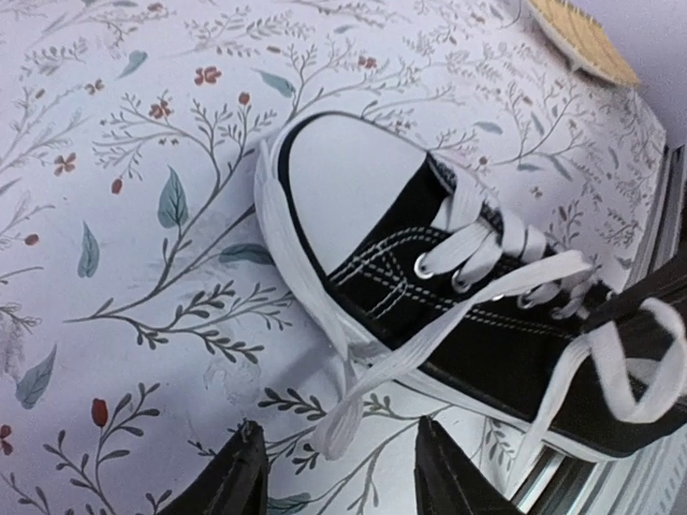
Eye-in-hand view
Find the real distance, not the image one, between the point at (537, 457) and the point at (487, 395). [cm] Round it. 7 cm
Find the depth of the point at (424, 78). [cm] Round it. 23 cm
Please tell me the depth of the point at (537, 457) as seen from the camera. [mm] 154 mm
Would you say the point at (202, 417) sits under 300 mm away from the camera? Yes
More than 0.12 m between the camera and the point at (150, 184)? Yes
